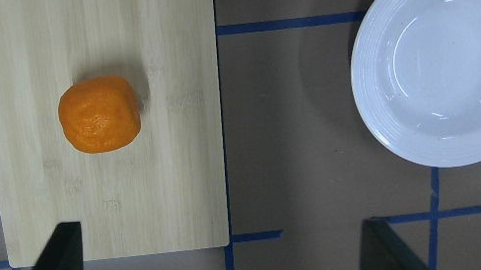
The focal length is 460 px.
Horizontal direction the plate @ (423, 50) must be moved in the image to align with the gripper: left.
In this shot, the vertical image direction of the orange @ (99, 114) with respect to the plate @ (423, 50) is down.
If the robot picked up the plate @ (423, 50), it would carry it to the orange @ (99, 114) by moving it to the left in the frame.
